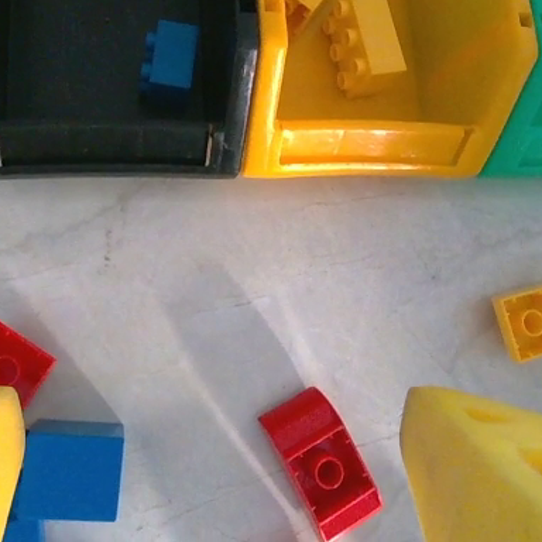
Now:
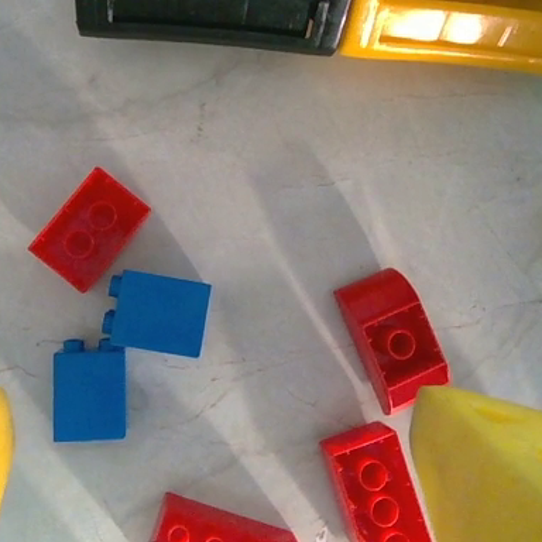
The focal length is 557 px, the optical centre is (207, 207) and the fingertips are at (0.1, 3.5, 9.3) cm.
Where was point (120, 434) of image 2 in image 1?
out of view
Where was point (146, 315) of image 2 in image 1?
[55, 485]
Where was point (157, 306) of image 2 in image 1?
[67, 471]
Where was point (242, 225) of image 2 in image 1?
[157, 356]
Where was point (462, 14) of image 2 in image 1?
[358, 131]
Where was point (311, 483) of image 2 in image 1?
out of view
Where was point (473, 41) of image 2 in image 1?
[372, 154]
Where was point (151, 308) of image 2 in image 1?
[60, 476]
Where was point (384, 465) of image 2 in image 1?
out of view
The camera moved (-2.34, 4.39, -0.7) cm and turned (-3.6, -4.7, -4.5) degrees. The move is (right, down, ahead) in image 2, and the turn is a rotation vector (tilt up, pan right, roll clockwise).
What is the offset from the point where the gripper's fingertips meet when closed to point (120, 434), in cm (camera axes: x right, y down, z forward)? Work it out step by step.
Match in image 1: out of view, so can't triangulate
Estimated depth ~ 24.3 cm
Right of the camera = (x - centre x) * depth / focal length = (120 - 207) * 24.3 / 557 = -3.8 cm
Down from the camera = (y - centre y) * depth / focal length = (434 - 207) * 24.3 / 557 = 9.9 cm
Offset = (right, down, depth) - fingertips = (-3.8, 9.9, 24.3) - (0.1, 3.5, 9.3) = (-3.9, 6.4, 15.0) cm
Would closing now pinch that exact spot? no
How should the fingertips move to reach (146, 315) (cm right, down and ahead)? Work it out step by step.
Match in image 1: (55, 485)
Lens distortion: small
Without the rotation = (55, 485) rotated by (3.6, 4.7, 4.5) degrees = (88, 427)
Disparity in y = 427 - 315 = 112 px
Pixels from centre = 427 - 207 = 220 px
Depth = (focal length * move down - pixels from centre * move ahead) / disparity = (557 * 4.39 - 220 * (-0.7)) / 112 = (2445.23 - (-154)) / 112 = 2599.23 / 112 = 23.2 cm
Right of the camera = (x - centre x) * depth / focal length = (146 - 207) * 23.2 / 557 = -2.5 cm
Down from the camera = (y - centre y) * depth / focal length = (315 - 207) * 23.2 / 557 = 4.5 cm
Offset = (right, down, depth) - fingertips = (-2.5, 4.5, 23.2) - (0.1, 3.5, 9.3) = (-2.6, 1.0, 13.9) cm
Would closing now pinch that exact spot? no
